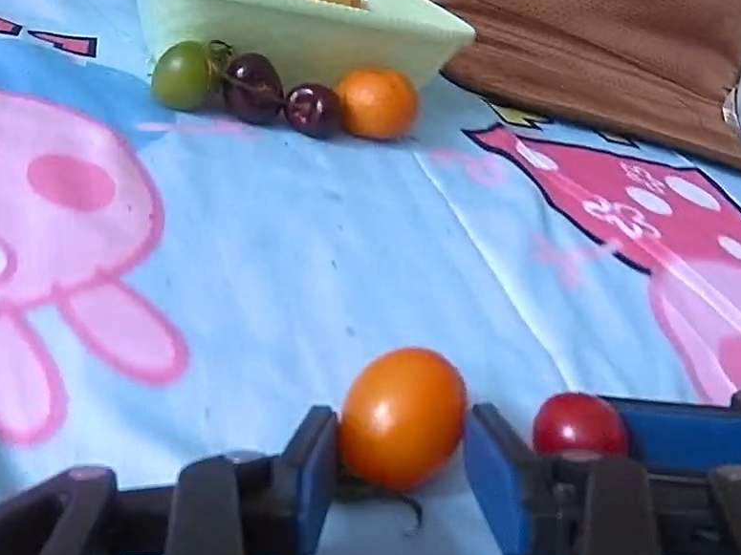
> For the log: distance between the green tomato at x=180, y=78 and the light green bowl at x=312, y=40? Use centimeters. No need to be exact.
Best guess: 6 cm.
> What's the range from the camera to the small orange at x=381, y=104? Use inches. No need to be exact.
The depth is 12 in.
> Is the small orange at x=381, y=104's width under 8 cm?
Yes
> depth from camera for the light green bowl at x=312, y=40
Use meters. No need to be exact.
0.31 m, roughly.
